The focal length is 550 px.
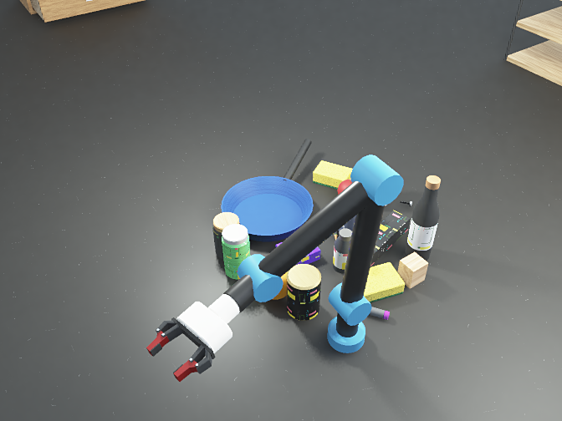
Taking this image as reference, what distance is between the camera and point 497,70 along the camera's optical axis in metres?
2.090

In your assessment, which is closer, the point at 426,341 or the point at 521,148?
the point at 426,341

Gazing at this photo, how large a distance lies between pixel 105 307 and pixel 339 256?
54.5 cm

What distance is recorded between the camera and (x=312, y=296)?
1.159 metres

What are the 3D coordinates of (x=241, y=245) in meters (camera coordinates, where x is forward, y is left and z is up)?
(1.231, 0.089, -0.078)

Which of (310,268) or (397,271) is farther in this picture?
(397,271)

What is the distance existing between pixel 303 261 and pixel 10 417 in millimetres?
687

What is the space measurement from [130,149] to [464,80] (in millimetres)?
1223

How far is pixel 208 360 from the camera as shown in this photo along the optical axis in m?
0.880

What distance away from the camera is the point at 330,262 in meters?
1.342

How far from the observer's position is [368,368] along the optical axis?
1118 millimetres

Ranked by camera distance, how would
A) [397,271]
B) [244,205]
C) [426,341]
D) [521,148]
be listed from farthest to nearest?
[521,148]
[244,205]
[397,271]
[426,341]

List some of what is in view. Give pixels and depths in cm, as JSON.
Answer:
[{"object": "sponge", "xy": [330, 174], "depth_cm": 154.3}, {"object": "bottle", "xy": [341, 250], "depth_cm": 126.5}, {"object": "can", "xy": [303, 291], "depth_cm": 114.2}]

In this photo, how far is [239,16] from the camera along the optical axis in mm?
2513

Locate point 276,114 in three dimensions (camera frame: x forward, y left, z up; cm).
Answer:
(186.2, 1.6, 32.3)

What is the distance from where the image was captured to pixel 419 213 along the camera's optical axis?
4.115 feet

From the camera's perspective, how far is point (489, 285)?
1284 millimetres

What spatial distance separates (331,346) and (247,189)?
0.541 m
